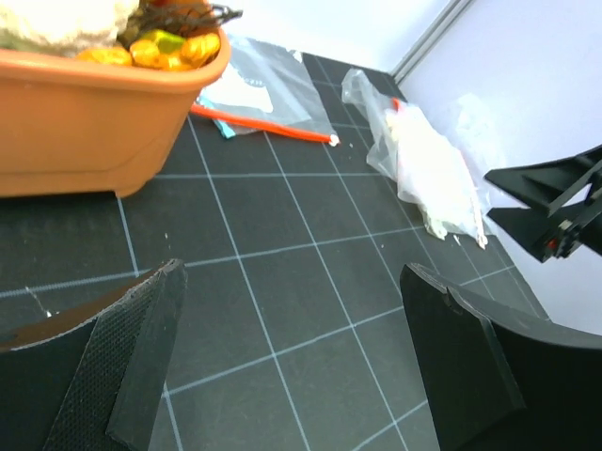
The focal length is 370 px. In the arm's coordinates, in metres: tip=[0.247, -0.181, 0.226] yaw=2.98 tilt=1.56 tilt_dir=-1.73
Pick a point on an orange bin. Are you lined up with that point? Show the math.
Orange bin: at (87, 127)
Spot straight below the gripper: (167, 397)
Offset right in the image ≈ -0.113 m
Offset up in the image ≈ 0.130 m
Image right, in the arm's axes = (cos(yaw), sin(yaw)) = (cos(2.98), sin(2.98)) = (-0.987, 0.161)
Image up, in the arm's axes = (-sin(yaw), cos(yaw)) = (-0.161, -0.987)
Move = offset right × image right + offset up × image up = -0.113 × (-0.987, 0.161) + 0.130 × (-0.161, -0.987) = (0.091, -0.147) m
Target = tip + move = (0.247, -0.181) + (0.091, -0.147) = (0.338, -0.328) m
Distance to move = √(0.091² + (-0.147)²) = 0.173 m
Lined up (within 0.02 m)? 0.173 ≥ 0.02, so no
